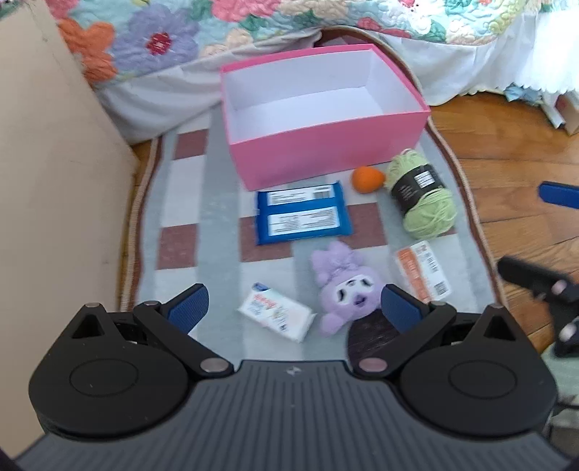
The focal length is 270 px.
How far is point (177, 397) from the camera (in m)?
0.05
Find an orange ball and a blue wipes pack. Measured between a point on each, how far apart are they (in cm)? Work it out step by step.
Orange ball: pixel (367, 178), depth ≈ 36.7 cm
Blue wipes pack: pixel (302, 213), depth ≈ 36.1 cm
Gap in the image plane ≈ 10.5 cm
Depth gap = 36.7 - 36.1 = 0.6 cm
Straight-line distance = sqrt(gap in the image plane^2 + depth gap^2) = sqrt(10.5^2 + 0.6^2) = 10.5 cm
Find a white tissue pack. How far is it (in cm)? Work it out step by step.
Pixel: (275, 315)
Edges: (247, 297), (309, 329)
Apparent span = sqrt((309 - 247)^2 + (329 - 297)^2) = 70 px
Actual span ≈ 8.2 cm
Depth = focal length * actual span / apparent span = 270 * 8.2 / 70 = 31.6 cm
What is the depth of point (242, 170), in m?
0.35
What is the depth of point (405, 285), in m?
0.30
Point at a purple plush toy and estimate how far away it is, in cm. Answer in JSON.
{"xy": [347, 290], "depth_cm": 29.4}
